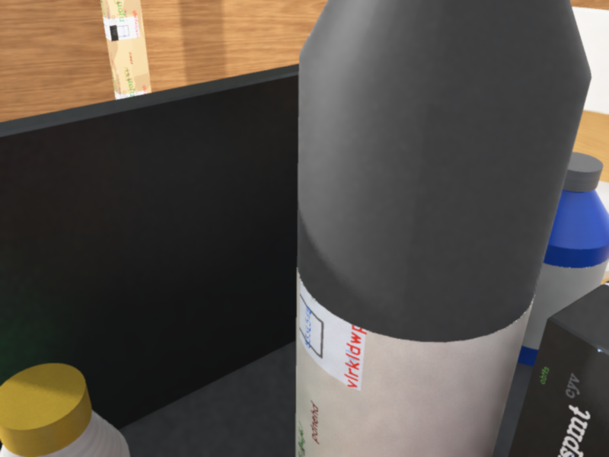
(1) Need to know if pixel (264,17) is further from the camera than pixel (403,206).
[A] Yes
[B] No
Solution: A
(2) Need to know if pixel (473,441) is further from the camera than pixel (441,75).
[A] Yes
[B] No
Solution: A
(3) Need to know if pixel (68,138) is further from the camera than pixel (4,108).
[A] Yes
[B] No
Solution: B
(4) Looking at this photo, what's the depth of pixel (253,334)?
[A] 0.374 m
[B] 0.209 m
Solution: A
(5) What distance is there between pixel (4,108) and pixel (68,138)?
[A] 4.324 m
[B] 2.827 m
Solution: B
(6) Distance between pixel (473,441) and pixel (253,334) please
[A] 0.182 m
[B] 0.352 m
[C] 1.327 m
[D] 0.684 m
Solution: A
